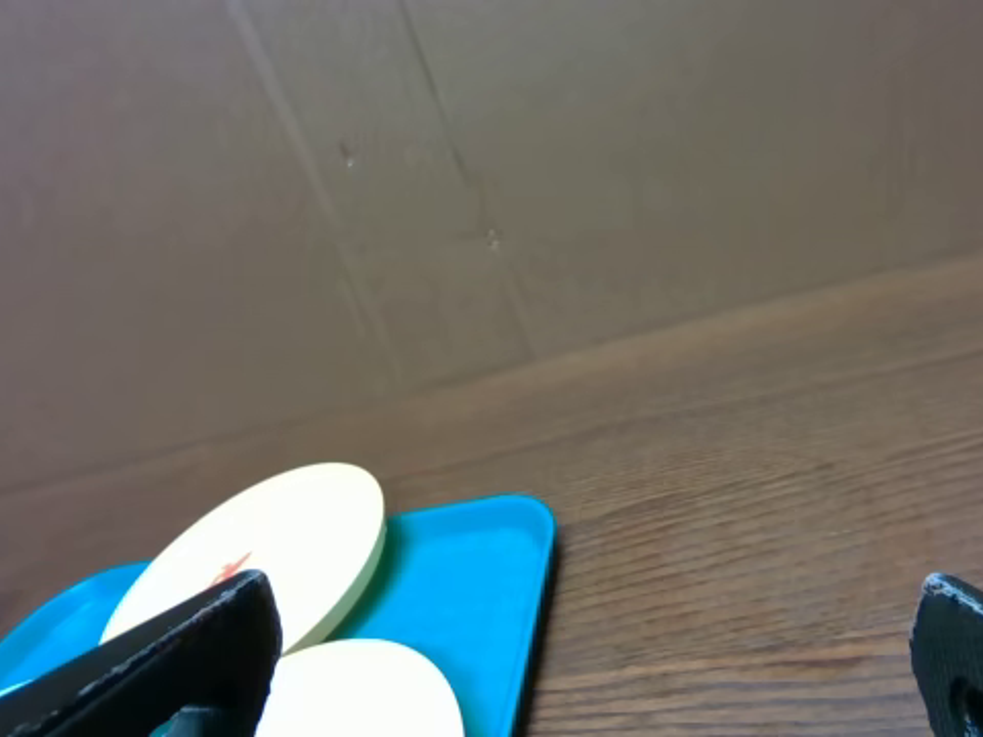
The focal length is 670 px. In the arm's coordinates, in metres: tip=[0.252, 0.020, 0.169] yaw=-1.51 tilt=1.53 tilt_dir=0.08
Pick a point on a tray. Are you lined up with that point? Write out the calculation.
Tray: pixel (449, 602)
Where the gripper would land if lowered vertically: below the image
Error right in the image ≈ -0.145 m
Error up in the image ≈ 0.207 m
Image right, in the arm's axes = (cos(yaw), sin(yaw)) = (cos(-1.51), sin(-1.51)) = (0.061, -0.998)
Image up, in the arm's axes = (-sin(yaw), cos(yaw)) = (0.998, 0.061)
Move = error right · image right + error up · image up = -0.145 · (0.061, -0.998) + 0.207 · (0.998, 0.061) = (0.198, 0.157) m
Target = tip + move = (0.252, 0.020) + (0.198, 0.157) = (0.450, 0.177) m
Distance to move = √(0.198² + 0.157²) = 0.253 m
Lined up (within 0.02 m)? 0.253 ≥ 0.02, so no
